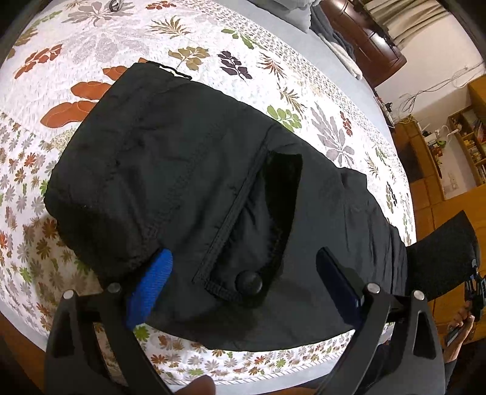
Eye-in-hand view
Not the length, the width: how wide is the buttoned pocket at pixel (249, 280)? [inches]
1.9 inches.
